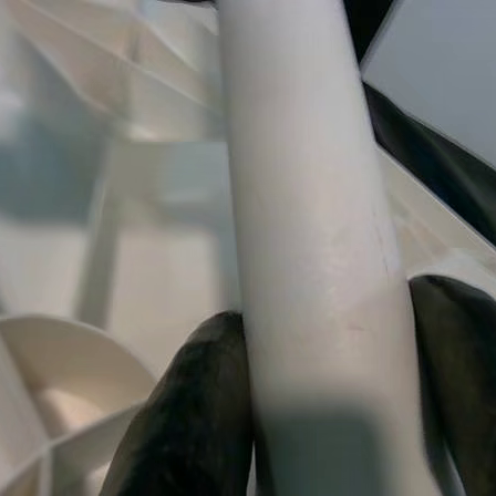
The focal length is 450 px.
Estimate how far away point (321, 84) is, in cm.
9.8
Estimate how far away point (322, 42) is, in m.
0.102
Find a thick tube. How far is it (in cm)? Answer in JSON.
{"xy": [328, 316], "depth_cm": 7.9}
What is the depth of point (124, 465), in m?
0.059
